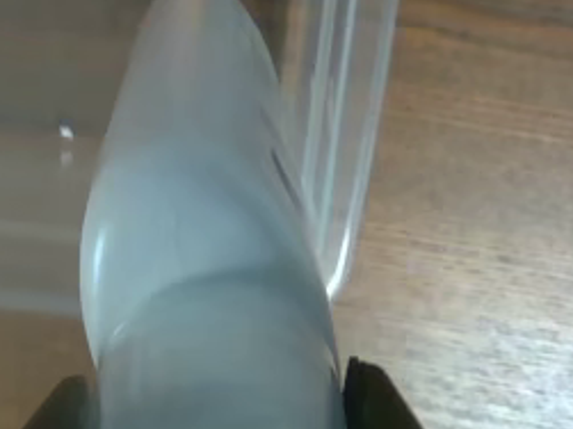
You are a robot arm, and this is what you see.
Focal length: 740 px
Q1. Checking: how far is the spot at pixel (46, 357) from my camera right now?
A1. ~28.1 cm.

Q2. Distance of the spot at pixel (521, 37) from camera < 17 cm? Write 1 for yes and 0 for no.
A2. 0

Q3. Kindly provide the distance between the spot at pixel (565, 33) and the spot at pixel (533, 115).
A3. ~2.8 cm.

